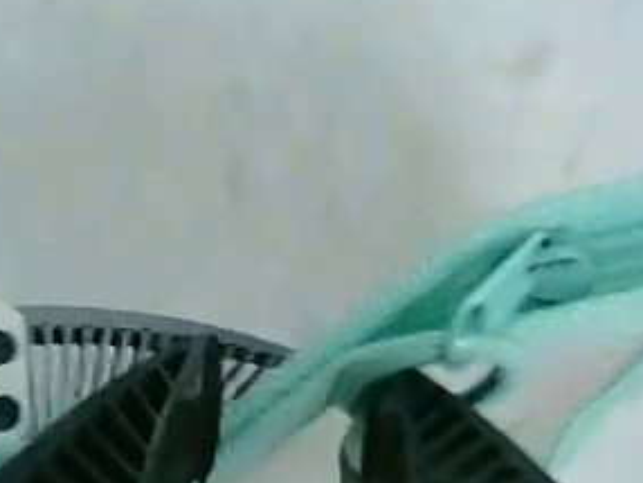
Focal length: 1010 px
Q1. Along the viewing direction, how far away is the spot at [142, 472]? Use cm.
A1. The spot at [142, 472] lies at roughly 10.8 cm from the camera.

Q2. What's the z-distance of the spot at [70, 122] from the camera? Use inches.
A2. In camera coordinates, the spot at [70, 122] has a depth of 12.2 in.

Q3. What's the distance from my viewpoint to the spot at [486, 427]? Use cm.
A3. The camera sees the spot at [486, 427] at a depth of 12.0 cm.

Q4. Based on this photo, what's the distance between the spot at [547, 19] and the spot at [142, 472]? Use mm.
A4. The straight-line distance between the spot at [547, 19] and the spot at [142, 472] is 231 mm.

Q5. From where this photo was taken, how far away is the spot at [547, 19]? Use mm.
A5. In camera coordinates, the spot at [547, 19] has a depth of 302 mm.

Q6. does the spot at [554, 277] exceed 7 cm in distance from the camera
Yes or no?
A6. Yes.

